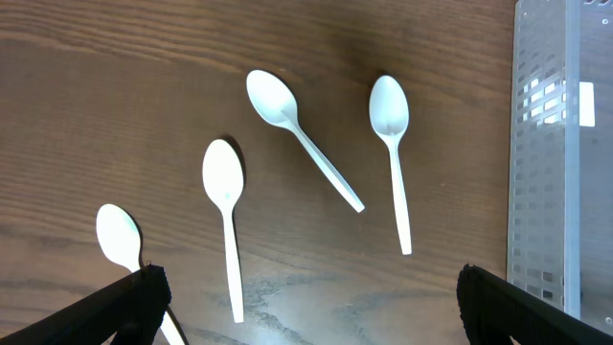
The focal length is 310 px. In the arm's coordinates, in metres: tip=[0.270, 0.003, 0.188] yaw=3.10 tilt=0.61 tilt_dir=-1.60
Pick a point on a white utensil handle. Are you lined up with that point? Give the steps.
White utensil handle: pixel (329, 171)
Where the gripper would land if it went straight down: (308, 241)
Gap right in the image ≈ 0.019 m
Gap up in the image ≈ 0.067 m
Image right, in the arm's axes = (cos(yaw), sin(yaw)) = (cos(3.10), sin(3.10)) = (-0.999, 0.042)
Image up, in the arm's axes = (-sin(yaw), cos(yaw)) = (-0.042, -0.999)
Move = gap right × image right + gap up × image up = 0.019 × (-0.999, 0.042) + 0.067 × (-0.042, -0.999) = (-0.022, -0.066) m
Goal = tip + move = (0.270, 0.003) + (-0.022, -0.066) = (0.248, -0.063) m
Distance to move = √((-0.022)² + (-0.066)²) = 0.070 m
Lined up (within 0.02 m)? 0.070 ≥ 0.02, so no
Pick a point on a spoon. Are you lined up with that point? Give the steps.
Spoon: pixel (273, 101)
Where the gripper would land if it went straight down: (308, 241)
Gap right in the image ≈ -0.036 m
Gap up in the image ≈ 0.134 m
Image right, in the arm's axes = (cos(yaw), sin(yaw)) = (cos(3.10), sin(3.10)) = (-0.999, 0.042)
Image up, in the arm's axes = (-sin(yaw), cos(yaw)) = (-0.042, -0.999)
Move = gap right × image right + gap up × image up = -0.036 × (-0.999, 0.042) + 0.134 × (-0.042, -0.999) = (0.030, -0.135) m
Goal = tip + move = (0.270, 0.003) + (0.030, -0.135) = (0.300, -0.132) m
Distance to move = √(0.030² + (-0.135)²) = 0.138 m
Lined up (within 0.02 m)? 0.138 ≥ 0.02, so no
